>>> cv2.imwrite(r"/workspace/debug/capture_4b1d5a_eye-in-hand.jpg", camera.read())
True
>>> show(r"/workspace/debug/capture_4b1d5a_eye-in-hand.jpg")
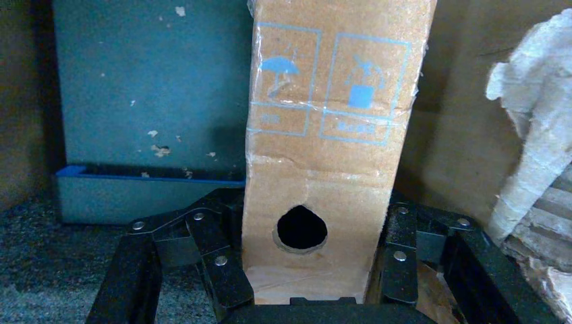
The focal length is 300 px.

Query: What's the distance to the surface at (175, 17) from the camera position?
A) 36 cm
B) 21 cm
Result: B
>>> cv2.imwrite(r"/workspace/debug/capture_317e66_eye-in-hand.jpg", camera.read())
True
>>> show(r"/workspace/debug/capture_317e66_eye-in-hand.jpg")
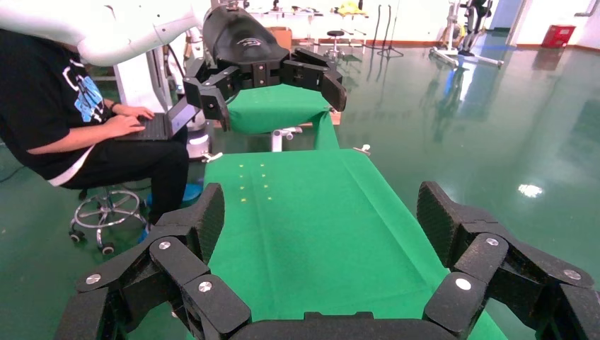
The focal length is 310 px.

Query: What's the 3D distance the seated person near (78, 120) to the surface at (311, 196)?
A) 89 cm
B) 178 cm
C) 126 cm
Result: A
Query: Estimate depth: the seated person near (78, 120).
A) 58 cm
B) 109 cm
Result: B
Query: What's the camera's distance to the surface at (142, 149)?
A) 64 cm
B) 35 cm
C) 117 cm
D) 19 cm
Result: C
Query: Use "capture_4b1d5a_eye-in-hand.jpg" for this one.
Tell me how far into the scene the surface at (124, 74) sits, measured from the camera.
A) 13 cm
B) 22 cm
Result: B
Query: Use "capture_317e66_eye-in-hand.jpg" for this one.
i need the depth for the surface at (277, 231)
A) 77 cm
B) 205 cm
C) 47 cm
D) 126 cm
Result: A
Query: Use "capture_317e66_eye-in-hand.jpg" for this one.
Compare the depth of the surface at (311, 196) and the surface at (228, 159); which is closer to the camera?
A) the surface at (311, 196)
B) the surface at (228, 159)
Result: A
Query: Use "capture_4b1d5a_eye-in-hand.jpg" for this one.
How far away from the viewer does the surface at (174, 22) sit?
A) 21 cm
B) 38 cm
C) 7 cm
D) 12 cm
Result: A
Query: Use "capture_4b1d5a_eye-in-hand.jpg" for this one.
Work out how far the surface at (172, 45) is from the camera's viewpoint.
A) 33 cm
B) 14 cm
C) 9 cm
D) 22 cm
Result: D
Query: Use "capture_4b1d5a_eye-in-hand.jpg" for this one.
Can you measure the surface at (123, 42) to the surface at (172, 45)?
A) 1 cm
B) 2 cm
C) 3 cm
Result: C
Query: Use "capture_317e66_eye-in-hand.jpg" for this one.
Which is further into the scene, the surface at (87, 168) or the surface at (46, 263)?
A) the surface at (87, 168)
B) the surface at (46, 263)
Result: B
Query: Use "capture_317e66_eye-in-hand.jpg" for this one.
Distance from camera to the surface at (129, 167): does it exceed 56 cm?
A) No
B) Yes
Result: B
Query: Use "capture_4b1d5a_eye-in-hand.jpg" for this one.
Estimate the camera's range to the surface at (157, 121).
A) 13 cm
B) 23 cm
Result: B
